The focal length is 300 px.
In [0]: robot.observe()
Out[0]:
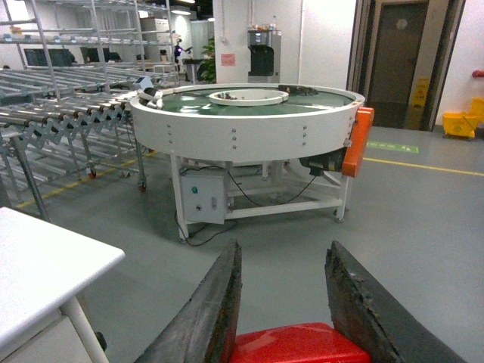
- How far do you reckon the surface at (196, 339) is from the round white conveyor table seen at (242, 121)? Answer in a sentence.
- It's about 1.53 meters.
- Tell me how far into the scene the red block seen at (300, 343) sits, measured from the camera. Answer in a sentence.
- I'd estimate 0.07 meters.
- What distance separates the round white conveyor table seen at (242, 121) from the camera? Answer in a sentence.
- It's roughly 1.54 meters from the lens.
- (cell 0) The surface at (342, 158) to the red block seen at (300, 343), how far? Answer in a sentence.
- It's about 1.91 meters.
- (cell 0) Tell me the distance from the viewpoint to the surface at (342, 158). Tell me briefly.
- Approximately 1.88 meters.
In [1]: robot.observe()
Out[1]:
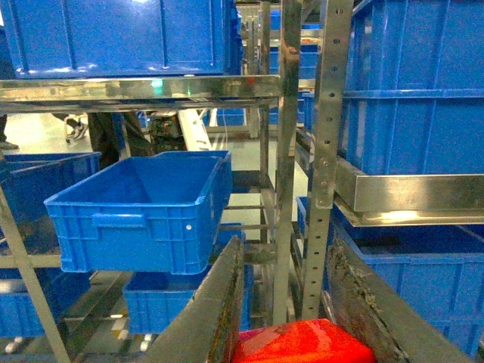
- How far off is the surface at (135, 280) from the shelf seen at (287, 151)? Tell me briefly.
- Roughly 0.77 meters in a straight line.
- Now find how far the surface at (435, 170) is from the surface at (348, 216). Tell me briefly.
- Just about 0.18 meters.
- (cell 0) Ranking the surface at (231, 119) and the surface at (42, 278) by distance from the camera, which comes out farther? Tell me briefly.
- The surface at (231, 119), by depth.
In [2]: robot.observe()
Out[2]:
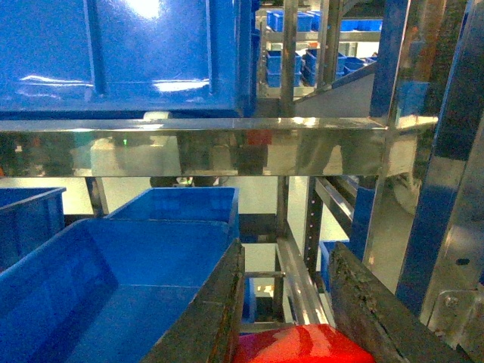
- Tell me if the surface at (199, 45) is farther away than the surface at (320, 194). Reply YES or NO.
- NO
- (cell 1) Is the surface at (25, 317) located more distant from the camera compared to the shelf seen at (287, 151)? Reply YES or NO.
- YES
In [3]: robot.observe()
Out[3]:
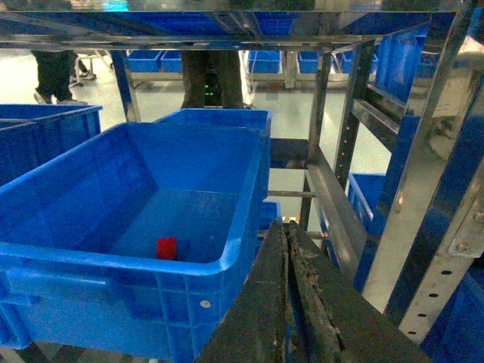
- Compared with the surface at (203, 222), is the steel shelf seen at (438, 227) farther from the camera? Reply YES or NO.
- NO
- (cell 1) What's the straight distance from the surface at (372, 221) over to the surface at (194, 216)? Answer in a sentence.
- The distance is about 0.35 meters.
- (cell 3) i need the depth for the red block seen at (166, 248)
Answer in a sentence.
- It's roughly 0.49 meters from the lens.
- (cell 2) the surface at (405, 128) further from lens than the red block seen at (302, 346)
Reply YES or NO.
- YES
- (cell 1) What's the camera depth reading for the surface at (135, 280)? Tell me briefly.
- Close to 1.09 meters.
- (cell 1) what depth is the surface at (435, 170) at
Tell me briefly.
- 0.57 meters, roughly.
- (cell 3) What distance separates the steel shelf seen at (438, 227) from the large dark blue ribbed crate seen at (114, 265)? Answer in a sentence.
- The distance is about 0.37 meters.
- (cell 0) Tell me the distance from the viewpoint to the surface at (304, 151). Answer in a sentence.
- It's roughly 1.66 meters from the lens.
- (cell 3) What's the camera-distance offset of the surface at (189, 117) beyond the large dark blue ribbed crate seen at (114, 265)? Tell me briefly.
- 0.78 meters more distance.
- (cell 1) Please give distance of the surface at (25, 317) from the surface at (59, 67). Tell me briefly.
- About 0.85 meters, straight-line.
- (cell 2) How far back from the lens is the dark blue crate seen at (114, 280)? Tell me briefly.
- 0.69 meters from the camera.
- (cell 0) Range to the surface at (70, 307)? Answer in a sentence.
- The surface at (70, 307) sits about 0.69 meters away.
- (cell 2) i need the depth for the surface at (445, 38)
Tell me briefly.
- Roughly 0.20 meters from the viewpoint.
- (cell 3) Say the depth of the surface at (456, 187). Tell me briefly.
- About 0.33 meters.
